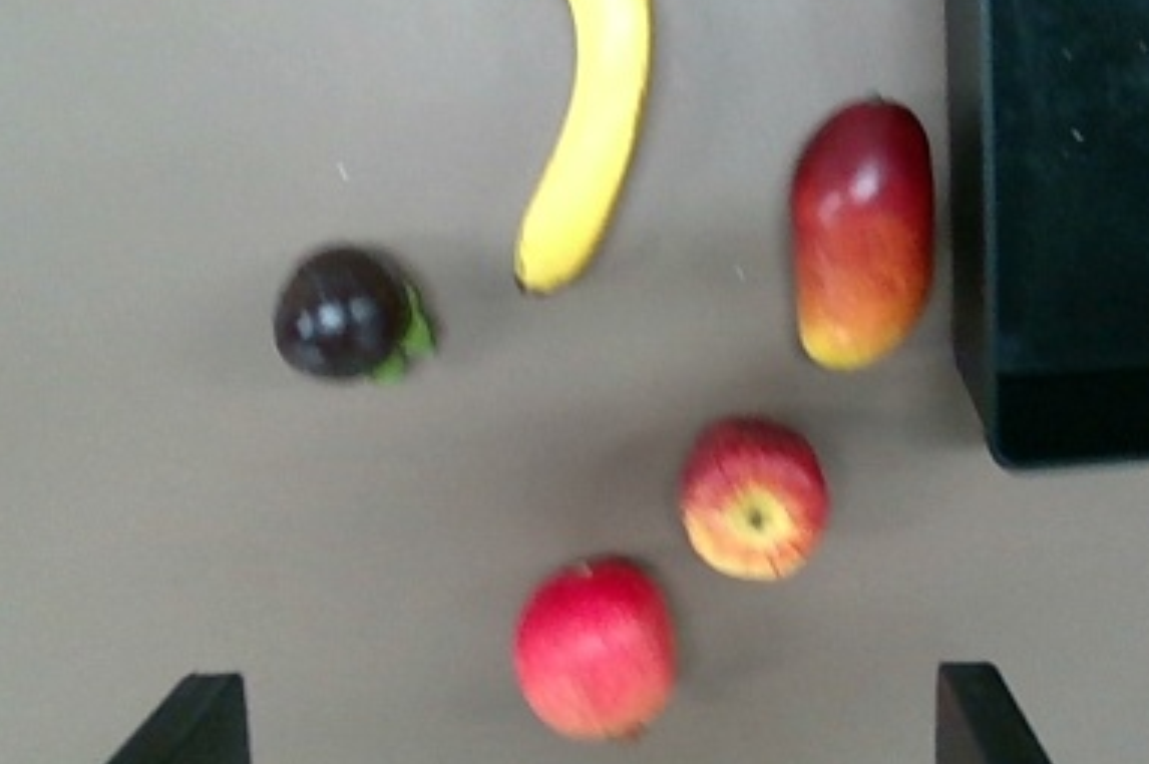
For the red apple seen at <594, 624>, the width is 7.4 cm.
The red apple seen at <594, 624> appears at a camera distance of 53.1 cm.
